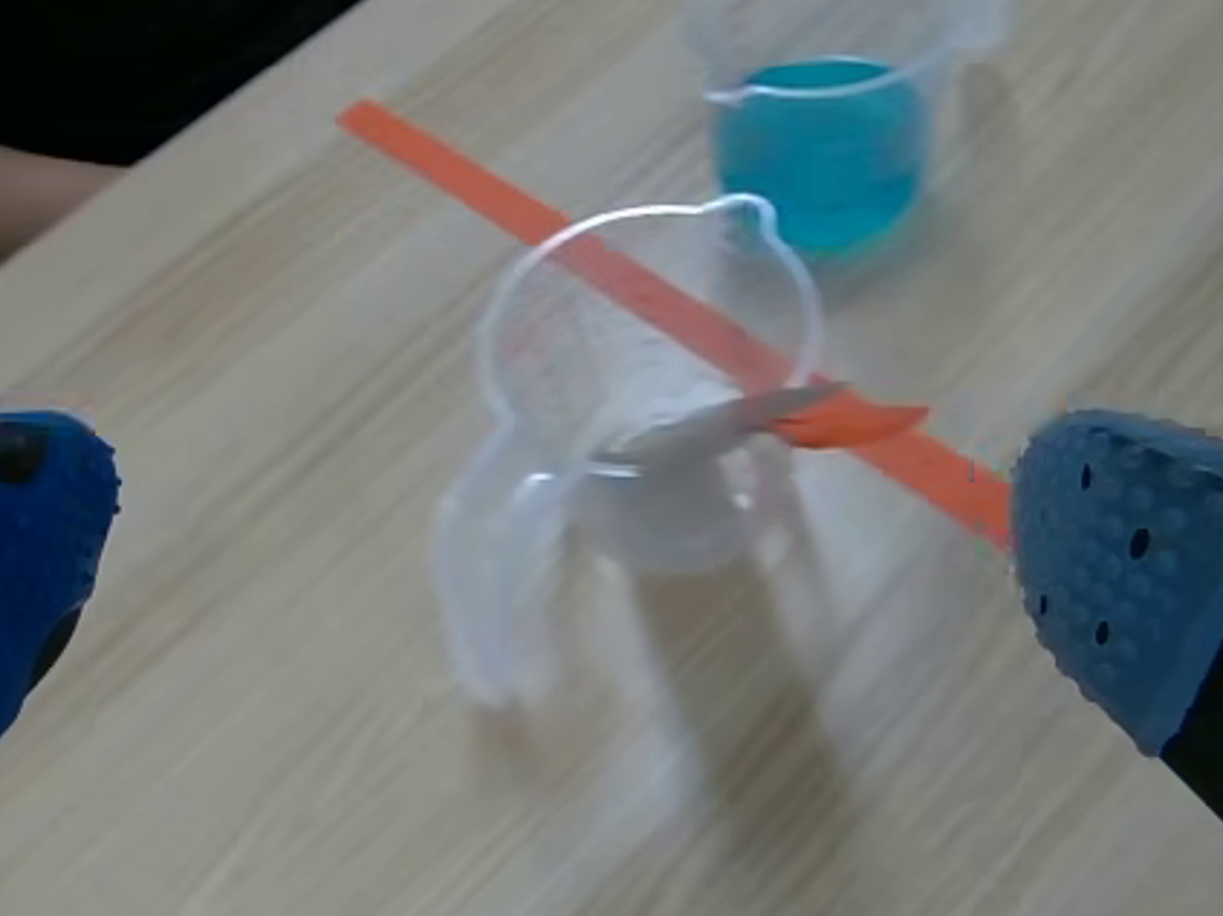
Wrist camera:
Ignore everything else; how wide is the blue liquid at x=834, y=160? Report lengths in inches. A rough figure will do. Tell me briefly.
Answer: The blue liquid at x=834, y=160 is roughly 3in across.
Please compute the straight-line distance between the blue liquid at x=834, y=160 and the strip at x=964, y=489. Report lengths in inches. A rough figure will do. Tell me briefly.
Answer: The blue liquid at x=834, y=160 and the strip at x=964, y=489 are 5in apart.
